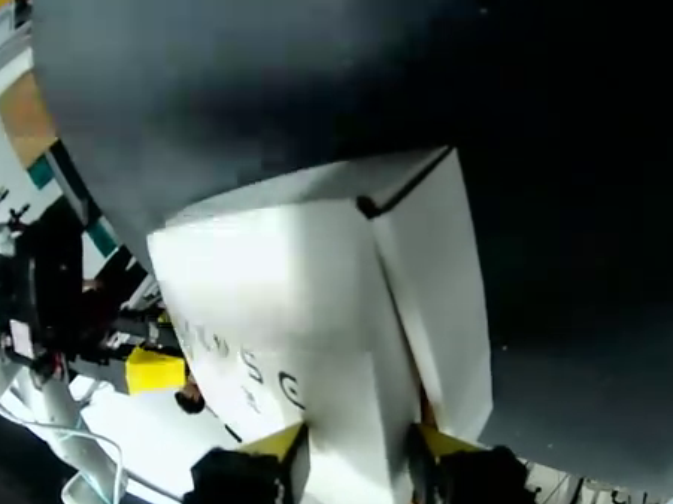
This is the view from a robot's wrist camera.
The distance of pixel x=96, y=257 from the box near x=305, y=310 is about 312 cm.
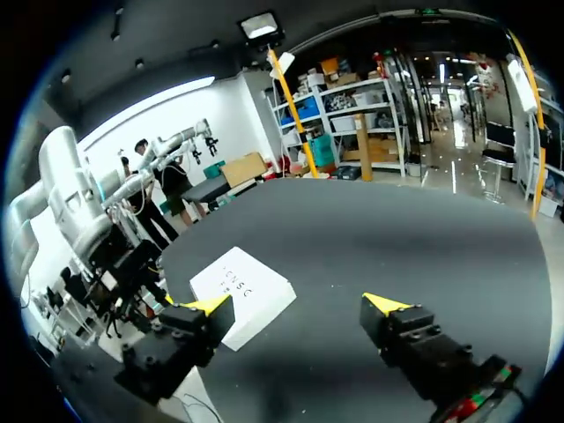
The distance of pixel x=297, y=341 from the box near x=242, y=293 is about 13 cm.
